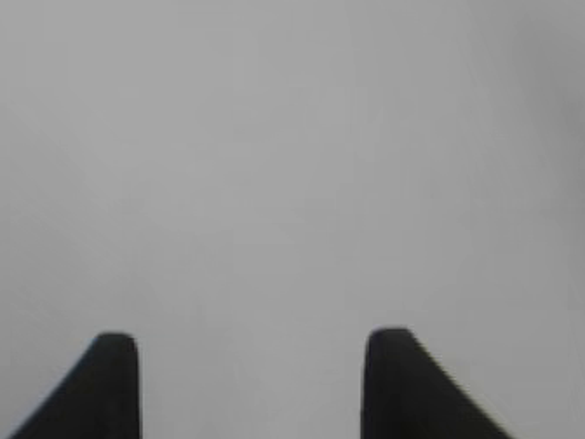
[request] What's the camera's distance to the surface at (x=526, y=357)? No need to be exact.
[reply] approx. 36 cm
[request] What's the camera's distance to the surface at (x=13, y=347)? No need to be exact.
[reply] approx. 34 cm
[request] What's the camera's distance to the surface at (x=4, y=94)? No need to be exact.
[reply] approx. 42 cm
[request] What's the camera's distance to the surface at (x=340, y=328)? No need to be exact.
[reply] approx. 36 cm
